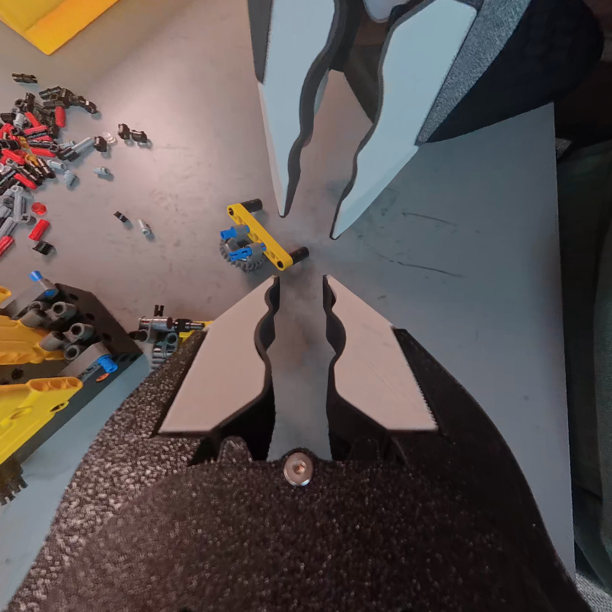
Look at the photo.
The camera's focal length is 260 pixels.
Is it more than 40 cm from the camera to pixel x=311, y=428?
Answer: no
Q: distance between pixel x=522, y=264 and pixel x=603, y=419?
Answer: approx. 9.5 cm
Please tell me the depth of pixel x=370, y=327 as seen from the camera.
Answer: approx. 9.7 cm
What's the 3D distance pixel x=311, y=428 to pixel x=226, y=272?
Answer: approx. 11.3 cm
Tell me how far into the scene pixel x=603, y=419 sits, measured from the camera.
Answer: approx. 12.5 cm
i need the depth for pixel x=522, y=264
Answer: approx. 17.1 cm
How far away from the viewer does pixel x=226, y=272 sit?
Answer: approx. 17.3 cm
